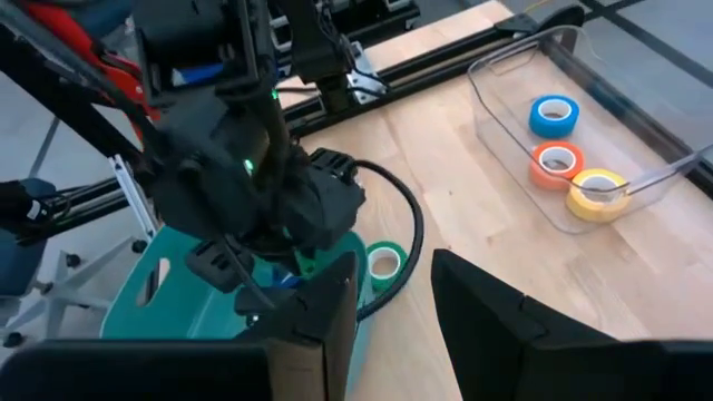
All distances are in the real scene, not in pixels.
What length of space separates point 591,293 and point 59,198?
2.882 ft

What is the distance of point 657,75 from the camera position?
1595 millimetres

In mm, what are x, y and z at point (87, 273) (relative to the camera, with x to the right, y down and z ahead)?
(-1148, 299, 1515)

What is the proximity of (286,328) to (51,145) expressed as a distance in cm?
291.0

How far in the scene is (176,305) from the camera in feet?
1.430

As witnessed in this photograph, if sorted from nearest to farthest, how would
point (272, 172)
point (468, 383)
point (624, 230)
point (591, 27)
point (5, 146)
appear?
point (468, 383) → point (272, 172) → point (624, 230) → point (591, 27) → point (5, 146)

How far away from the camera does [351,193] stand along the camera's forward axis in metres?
0.290

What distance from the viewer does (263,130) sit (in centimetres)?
24.5

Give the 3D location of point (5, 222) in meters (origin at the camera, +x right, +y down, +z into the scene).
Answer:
(-0.602, 0.033, 0.610)

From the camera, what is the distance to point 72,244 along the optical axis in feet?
5.751

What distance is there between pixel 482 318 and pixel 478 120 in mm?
549

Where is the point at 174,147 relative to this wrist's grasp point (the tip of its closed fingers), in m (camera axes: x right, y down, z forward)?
(-0.107, -0.047, 0.079)

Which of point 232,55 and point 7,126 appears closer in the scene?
point 232,55

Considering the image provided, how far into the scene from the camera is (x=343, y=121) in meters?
0.651

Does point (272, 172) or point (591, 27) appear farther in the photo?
point (591, 27)

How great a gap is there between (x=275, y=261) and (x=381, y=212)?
0.237 metres

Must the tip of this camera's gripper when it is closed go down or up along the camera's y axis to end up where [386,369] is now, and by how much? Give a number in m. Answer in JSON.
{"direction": "down", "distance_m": 0.167}

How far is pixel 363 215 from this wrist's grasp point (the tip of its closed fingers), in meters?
0.415

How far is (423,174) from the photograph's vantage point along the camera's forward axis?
541 millimetres

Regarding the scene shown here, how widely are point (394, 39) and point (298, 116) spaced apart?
27.5cm

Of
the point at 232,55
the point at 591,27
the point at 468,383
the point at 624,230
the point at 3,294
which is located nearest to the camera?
the point at 468,383

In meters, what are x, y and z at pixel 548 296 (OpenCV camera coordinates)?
(0.214, 0.105, 0.402)

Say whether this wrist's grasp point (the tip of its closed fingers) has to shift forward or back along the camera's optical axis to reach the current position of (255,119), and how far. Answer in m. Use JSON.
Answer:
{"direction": "forward", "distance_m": 0.130}

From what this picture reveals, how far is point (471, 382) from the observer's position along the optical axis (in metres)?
0.077

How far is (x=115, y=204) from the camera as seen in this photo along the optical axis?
64.9 centimetres

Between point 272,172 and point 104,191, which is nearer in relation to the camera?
point 272,172

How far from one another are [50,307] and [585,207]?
1802 millimetres
